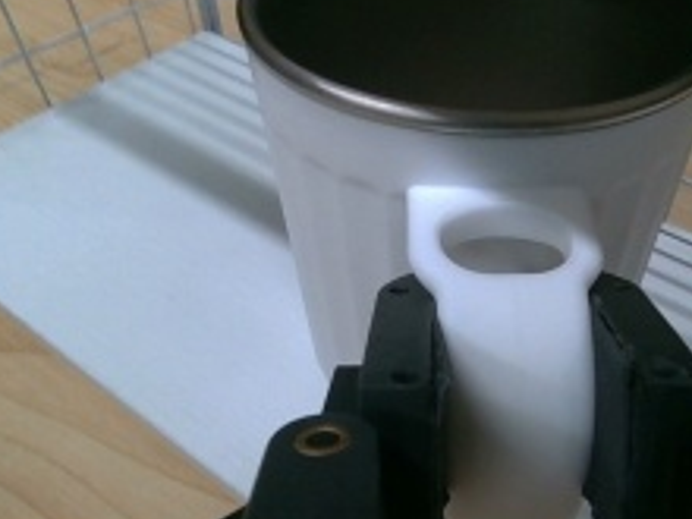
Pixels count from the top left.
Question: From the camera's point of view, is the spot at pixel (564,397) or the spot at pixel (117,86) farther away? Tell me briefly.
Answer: It's the spot at pixel (117,86).

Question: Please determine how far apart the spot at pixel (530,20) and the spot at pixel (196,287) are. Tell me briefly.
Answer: 12.5 cm

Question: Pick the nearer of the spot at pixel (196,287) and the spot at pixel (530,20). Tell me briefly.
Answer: It's the spot at pixel (530,20).

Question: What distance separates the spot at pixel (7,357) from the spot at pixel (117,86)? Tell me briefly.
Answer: ~12.9 cm

